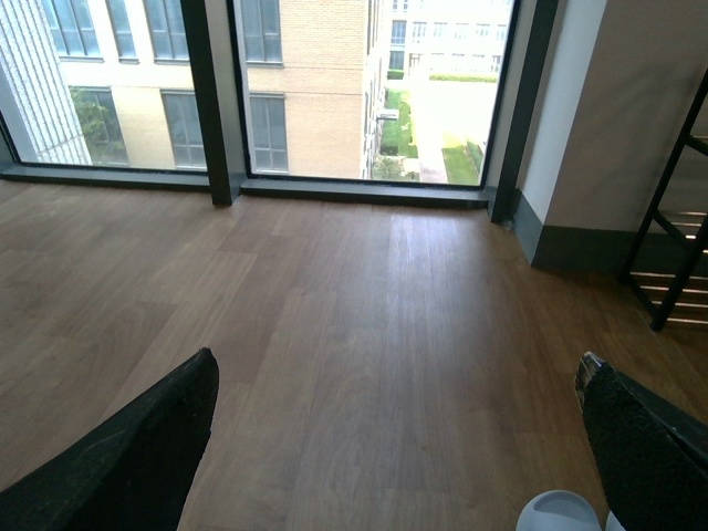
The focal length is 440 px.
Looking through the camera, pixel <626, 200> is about 3.1 inches away.
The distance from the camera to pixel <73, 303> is 3.0 inches.
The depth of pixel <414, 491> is 1.9 inches.
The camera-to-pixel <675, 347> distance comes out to 2.7 inches.
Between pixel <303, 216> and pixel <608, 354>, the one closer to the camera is pixel <608, 354>.
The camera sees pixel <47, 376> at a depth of 2.4 inches.
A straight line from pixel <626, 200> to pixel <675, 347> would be 1.1 inches long.
